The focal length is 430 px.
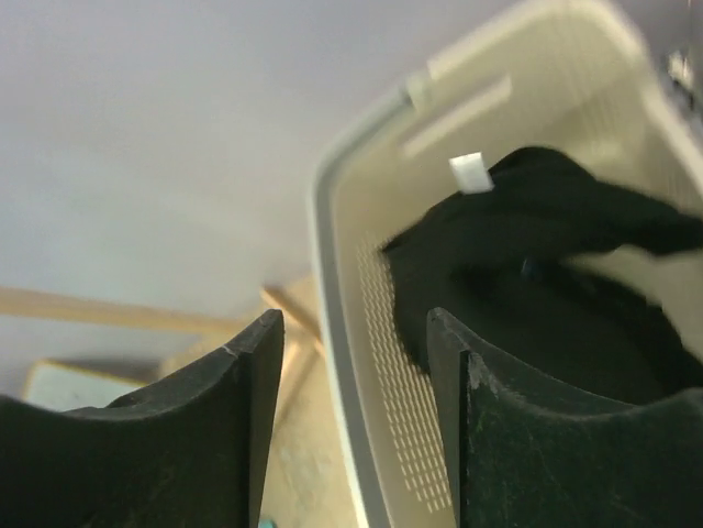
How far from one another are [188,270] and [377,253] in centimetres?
30.4

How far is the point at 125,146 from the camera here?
392mm

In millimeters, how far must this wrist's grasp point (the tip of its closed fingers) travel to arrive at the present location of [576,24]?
266

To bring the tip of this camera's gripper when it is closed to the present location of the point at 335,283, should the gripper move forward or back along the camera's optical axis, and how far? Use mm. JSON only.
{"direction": "forward", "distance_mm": 224}

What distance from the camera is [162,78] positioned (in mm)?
340

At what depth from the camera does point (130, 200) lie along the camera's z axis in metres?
0.46

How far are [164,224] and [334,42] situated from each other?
0.29 metres

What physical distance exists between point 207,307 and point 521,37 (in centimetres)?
58.3

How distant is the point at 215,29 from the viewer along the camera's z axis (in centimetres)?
31.3

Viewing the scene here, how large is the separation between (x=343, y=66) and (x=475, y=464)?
0.34m

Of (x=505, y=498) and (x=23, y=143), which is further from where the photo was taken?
(x=23, y=143)

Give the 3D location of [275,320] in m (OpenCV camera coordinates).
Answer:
(-0.025, 0.015, 0.130)

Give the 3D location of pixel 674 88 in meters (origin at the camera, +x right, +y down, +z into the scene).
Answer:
(0.308, -0.176, 0.415)

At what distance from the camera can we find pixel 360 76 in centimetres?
37.3

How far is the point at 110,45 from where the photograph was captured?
31.0 cm

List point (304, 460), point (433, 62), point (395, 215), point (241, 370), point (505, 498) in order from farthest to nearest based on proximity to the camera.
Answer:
point (304, 460), point (395, 215), point (433, 62), point (241, 370), point (505, 498)

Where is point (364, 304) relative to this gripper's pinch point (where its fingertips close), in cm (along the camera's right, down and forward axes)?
(0.6, 1.5, 24.2)

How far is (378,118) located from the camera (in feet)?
1.24

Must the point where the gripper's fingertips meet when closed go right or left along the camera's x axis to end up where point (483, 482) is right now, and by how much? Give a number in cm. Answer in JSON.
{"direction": "right", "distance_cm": 2.6}

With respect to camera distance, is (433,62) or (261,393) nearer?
(261,393)

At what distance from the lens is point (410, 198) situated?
1.544ft

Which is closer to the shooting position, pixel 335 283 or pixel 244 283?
pixel 335 283

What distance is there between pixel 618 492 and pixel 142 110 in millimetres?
413

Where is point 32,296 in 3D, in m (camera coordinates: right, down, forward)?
(-0.262, 0.021, 0.341)

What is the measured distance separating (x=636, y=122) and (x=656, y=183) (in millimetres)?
70

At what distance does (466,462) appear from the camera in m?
0.10

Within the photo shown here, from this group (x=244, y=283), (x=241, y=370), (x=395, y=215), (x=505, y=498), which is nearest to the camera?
(x=505, y=498)
